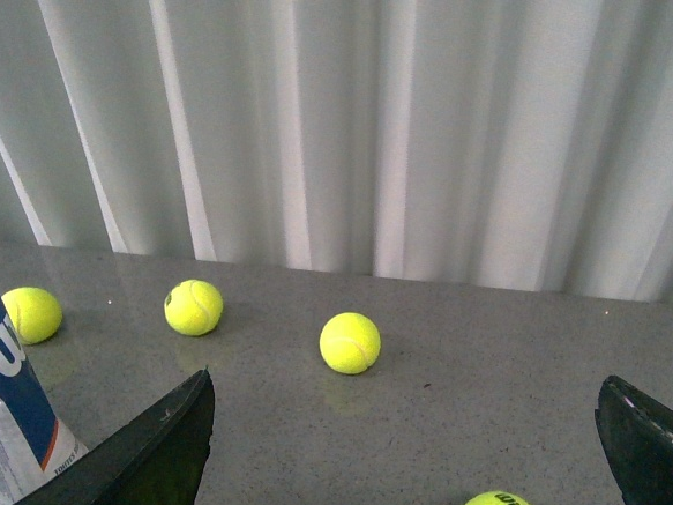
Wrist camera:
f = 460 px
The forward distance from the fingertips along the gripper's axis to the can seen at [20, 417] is 4.5 inches.
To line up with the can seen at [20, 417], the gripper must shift left.
